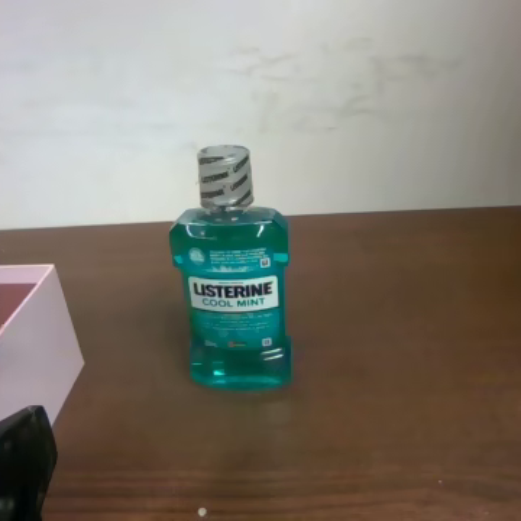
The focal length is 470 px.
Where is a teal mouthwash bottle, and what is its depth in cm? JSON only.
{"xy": [229, 236], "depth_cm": 29.8}
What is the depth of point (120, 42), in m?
0.528
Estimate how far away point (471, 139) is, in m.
0.598
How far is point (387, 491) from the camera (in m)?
0.273
